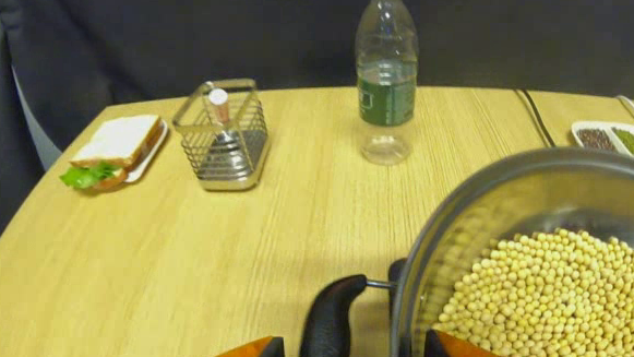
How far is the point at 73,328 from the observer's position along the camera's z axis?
9.17 inches

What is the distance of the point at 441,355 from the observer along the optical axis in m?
0.111

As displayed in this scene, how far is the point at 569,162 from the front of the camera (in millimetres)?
174

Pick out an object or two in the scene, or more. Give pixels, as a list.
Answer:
- table [143, 270]

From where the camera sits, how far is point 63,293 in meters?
0.263
